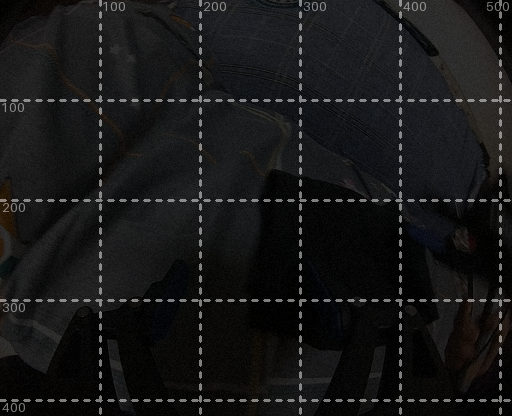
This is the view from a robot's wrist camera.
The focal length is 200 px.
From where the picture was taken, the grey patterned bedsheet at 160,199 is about 154 mm away.
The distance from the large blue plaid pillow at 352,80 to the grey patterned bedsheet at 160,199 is 432 mm.
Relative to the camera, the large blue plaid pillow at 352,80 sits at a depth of 311 mm.
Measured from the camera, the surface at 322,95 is 340 mm away.
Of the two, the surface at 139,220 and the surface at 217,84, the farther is the surface at 217,84.
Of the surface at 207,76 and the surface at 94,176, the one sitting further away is the surface at 207,76.
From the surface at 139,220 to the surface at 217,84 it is 302 mm.
